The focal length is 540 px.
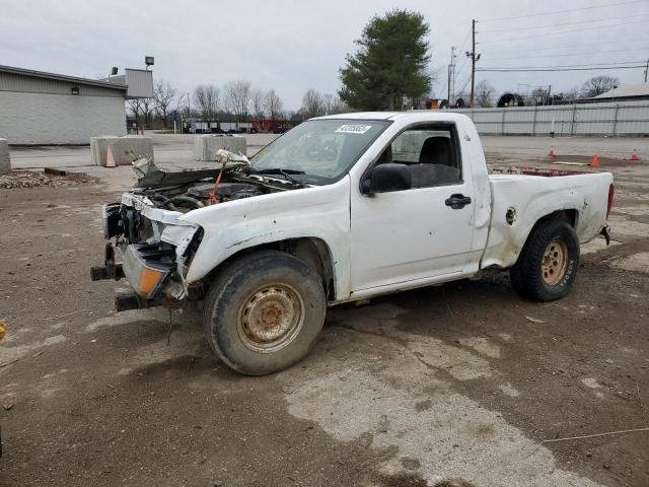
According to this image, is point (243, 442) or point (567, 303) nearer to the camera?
point (243, 442)

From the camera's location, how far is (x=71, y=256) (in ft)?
23.1

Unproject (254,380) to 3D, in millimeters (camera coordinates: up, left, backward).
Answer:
(-959, 492, -3750)

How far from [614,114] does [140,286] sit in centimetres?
4163

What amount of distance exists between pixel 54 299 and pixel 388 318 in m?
3.36

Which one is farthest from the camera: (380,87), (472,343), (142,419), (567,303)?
(380,87)

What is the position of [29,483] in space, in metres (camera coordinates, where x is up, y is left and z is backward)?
(-1.21, 1.49, -2.72)

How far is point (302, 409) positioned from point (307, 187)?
155cm

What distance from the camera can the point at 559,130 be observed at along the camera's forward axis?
4125 centimetres

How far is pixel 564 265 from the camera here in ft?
17.9

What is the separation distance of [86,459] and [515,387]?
2.73m

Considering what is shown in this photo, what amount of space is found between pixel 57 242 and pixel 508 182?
20.6 ft

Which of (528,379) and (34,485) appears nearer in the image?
(34,485)

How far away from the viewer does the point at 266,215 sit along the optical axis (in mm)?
3590

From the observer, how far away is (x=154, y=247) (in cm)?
388

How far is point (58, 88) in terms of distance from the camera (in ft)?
99.9

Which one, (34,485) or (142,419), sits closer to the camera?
(34,485)

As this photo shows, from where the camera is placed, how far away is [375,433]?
316 cm

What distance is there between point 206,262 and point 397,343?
1.81 m

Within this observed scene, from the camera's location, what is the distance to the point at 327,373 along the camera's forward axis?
3871mm

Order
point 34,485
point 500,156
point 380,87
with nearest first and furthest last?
1. point 34,485
2. point 500,156
3. point 380,87

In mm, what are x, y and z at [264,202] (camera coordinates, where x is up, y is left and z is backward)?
(273, 401, -3568)

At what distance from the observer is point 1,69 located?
27.7 meters
